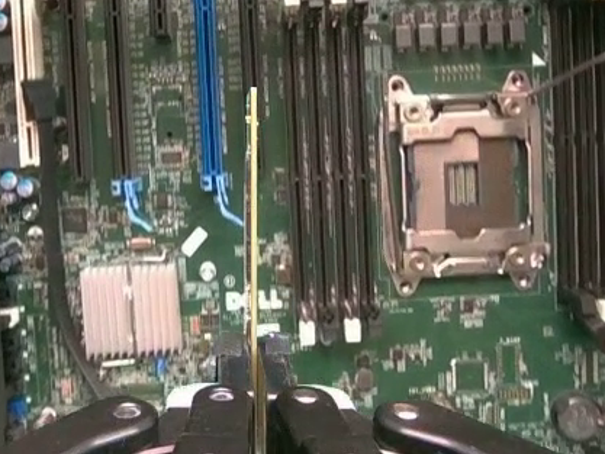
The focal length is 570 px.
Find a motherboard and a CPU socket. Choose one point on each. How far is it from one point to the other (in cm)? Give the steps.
Motherboard: at (435, 206), depth ≈ 26.5 cm
CPU socket: at (472, 177), depth ≈ 26.6 cm
Offset across the image ≈ 2.2 cm
Depth offset = 26.6 − 26.5 = 0.1 cm
Distance = √(offset across the image² + depth offset²) = √(2.2² + 0.1²) = 2.2 cm
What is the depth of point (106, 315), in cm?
26.2
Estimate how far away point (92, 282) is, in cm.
26.2
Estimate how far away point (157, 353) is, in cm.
26.8
